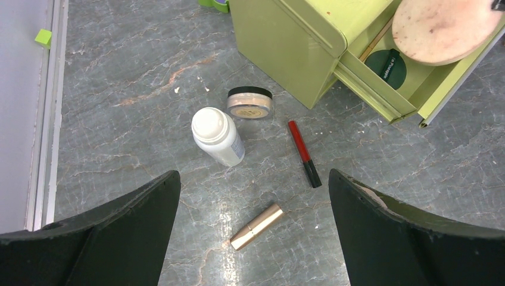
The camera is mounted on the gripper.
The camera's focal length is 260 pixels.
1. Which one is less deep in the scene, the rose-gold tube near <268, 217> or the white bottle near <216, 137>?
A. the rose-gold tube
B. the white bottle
B.
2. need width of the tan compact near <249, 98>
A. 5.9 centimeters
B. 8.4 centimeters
A.
